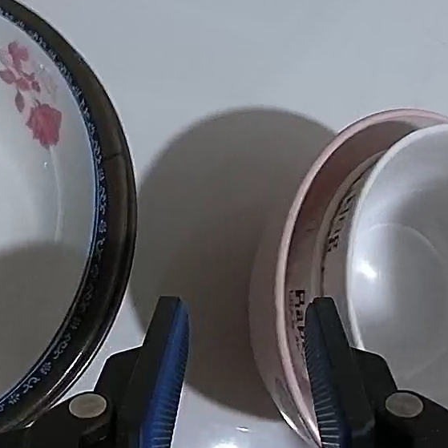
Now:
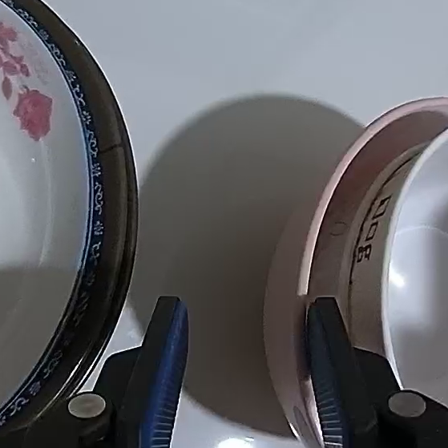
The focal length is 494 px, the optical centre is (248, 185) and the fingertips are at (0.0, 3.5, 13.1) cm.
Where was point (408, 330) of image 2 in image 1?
[375, 320]
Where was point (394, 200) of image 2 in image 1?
[357, 198]
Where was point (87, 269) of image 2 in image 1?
[92, 265]
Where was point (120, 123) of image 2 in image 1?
[120, 134]
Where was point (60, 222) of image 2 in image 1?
[68, 223]
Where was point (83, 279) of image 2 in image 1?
[88, 275]
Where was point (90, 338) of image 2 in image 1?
[91, 331]
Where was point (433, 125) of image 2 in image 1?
[397, 133]
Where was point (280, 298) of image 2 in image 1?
[263, 290]
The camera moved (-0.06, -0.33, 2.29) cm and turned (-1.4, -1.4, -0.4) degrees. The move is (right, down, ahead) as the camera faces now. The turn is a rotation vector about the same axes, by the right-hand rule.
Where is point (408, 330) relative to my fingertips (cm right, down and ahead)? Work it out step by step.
Same point in image 1: (375, 320)
Lens distortion: too large to triangulate
Depth ≈ 18.4 cm
Right of the camera ≈ 6.4 cm
Down from the camera ≈ 5.8 cm
From the fingertips = (right, down, depth) - fingertips = (6.4, 5.8, 18.4) - (0.0, 3.5, 13.1) = (6.4, 2.3, 5.3) cm
Is that point where the fingertips would close? no
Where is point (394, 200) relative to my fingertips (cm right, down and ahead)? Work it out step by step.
Same point in image 1: (357, 198)
Lens distortion: too large to triangulate
Depth ≈ 12.2 cm
Right of the camera = (x - centre x) × depth / focal length = (394 - 248) × 12.2 / 494 = 3.6 cm
Down from the camera = (y - centre y) × depth / focal length = (200 - 185) × 12.2 / 494 = 0.4 cm
From the fingertips = (right, down, depth) - fingertips = (3.6, 0.4, 12.2) - (0.0, 3.5, 13.1) = (3.6, -3.1, -0.9) cm
Is that point where the fingertips would close? no
